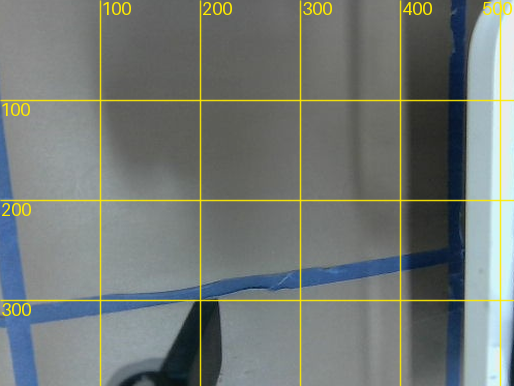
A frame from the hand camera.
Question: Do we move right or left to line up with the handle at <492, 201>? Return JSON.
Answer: {"answer": "right"}

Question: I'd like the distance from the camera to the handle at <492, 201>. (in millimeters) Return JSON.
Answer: {"answer_mm": 130}

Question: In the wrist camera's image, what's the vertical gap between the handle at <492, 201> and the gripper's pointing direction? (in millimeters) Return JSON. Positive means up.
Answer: {"up_mm": 44}

